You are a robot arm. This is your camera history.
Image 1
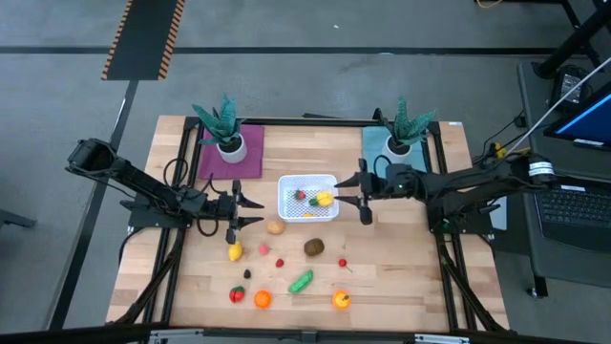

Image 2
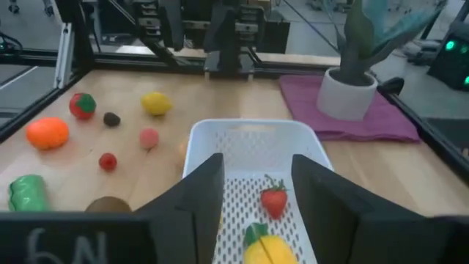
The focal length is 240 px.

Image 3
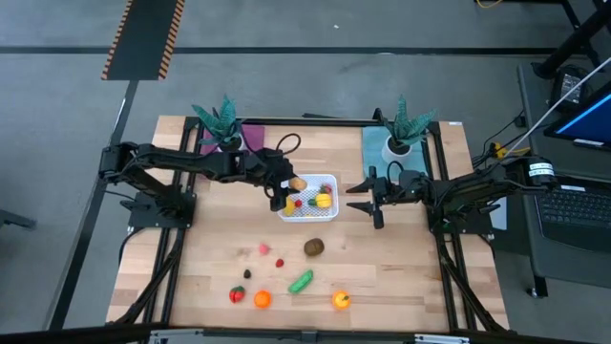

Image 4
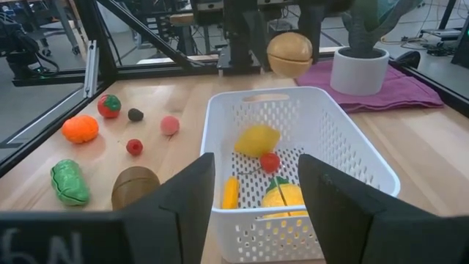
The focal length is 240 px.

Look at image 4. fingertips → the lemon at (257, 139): 8.2 inches.
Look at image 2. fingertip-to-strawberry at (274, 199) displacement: Right 1.5 inches, down 4.8 inches, forward 5.6 inches.
